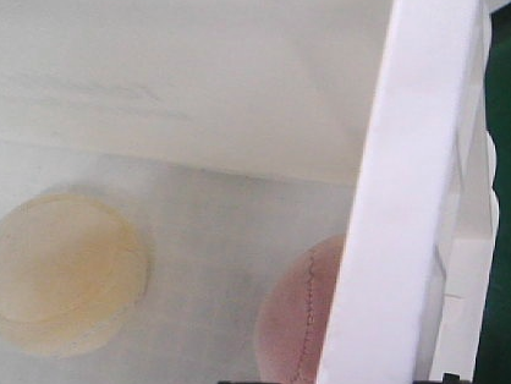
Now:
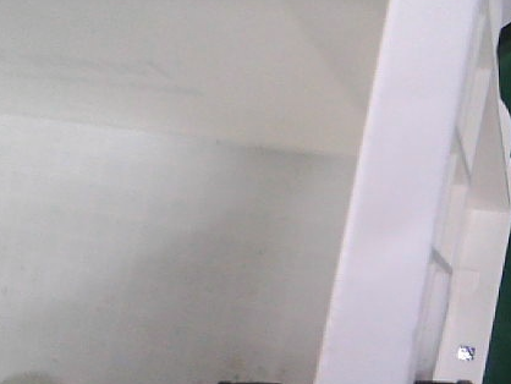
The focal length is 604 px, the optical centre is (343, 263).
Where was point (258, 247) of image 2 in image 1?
[257, 232]
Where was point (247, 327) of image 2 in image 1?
[245, 313]
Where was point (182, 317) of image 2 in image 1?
[180, 302]
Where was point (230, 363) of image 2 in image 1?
[228, 350]
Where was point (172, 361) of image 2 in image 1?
[170, 346]
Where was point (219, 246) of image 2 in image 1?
[217, 230]
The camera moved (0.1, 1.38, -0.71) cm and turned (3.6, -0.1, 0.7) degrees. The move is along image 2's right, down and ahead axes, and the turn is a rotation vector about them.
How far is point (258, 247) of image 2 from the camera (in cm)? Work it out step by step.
Match in image 1: (257, 232)
Lens distortion: small
Corrected for the turn = (257, 232) rotated by (-3.6, 0.1, -0.7) degrees = (258, 271)
Disparity in y = 271 - 247 = 24 px
Pixels from centre = 271 - 263 = 8 px
Depth = (focal length · move down - pixels from centre · move ahead) / disparity = (604 · 1.38 - 8 · (-0.71)) / 24 = (833.52 - (-5.68)) / 24 = 839.2 / 24 = 35.0 cm
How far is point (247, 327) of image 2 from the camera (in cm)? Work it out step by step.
Match in image 1: (245, 313)
Lens distortion: small
Corrected for the turn = (245, 313) rotated by (-3.6, 0.1, -0.7) degrees = (246, 353)
Disparity in y = 353 - 327 = 26 px
Pixels from centre = 353 - 263 = 90 px
Depth = (focal length · move down - pixels from centre · move ahead) / disparity = (604 · 1.38 - 90 · (-0.71)) / 26 = (833.52 - (-63.9)) / 26 = 897.42 / 26 = 34.5 cm
